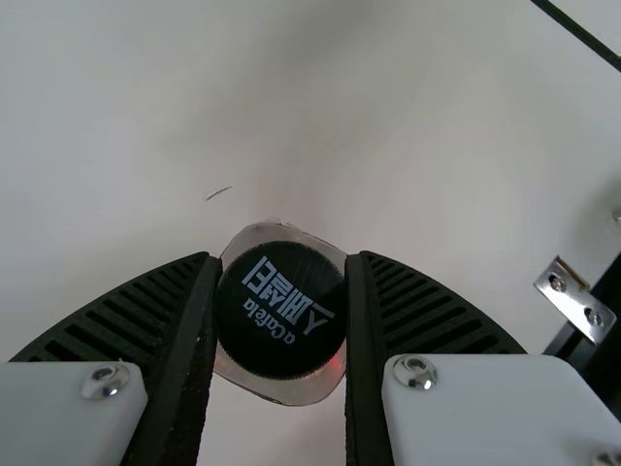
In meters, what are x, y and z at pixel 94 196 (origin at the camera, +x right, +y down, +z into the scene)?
(-0.179, -0.025, 0.311)

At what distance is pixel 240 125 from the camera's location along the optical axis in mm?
342

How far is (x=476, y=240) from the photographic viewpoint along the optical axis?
0.333 metres

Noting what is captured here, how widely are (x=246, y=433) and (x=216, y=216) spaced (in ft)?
0.547

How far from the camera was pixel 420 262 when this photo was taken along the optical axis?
32.2cm

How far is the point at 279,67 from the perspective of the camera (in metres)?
0.364

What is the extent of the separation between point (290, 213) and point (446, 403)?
0.268 metres

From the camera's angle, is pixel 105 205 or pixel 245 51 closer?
pixel 105 205

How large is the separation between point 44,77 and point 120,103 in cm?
7.3

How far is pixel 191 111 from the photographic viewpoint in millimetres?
342

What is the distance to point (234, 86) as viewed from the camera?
353 mm

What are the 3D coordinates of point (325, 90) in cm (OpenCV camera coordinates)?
(1.4, -13.0, 36.1)

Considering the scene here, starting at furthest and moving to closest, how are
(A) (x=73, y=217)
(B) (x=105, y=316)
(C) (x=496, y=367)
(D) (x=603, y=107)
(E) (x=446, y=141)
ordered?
(D) (x=603, y=107), (E) (x=446, y=141), (A) (x=73, y=217), (B) (x=105, y=316), (C) (x=496, y=367)

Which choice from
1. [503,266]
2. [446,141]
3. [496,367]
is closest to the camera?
[496,367]

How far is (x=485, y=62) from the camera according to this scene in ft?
1.280

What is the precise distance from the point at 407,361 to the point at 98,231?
30.1cm

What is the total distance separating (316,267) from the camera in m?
0.113

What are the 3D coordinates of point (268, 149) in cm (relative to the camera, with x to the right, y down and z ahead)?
(-3.8, -6.9, 33.8)

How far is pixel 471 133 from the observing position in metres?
0.364

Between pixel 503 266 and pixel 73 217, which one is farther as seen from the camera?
pixel 503 266

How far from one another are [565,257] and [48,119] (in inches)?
18.64

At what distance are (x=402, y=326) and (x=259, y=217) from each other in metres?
0.243

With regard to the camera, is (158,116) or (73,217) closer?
(73,217)
